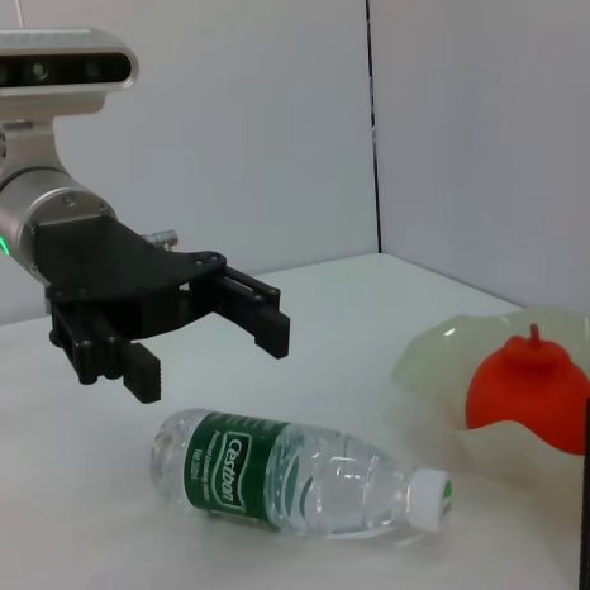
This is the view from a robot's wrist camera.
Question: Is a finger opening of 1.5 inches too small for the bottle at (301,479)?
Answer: yes

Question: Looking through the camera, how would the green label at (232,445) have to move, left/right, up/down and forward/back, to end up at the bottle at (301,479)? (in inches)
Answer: 1.6 inches right, then 0.6 inches down, then 0.7 inches back

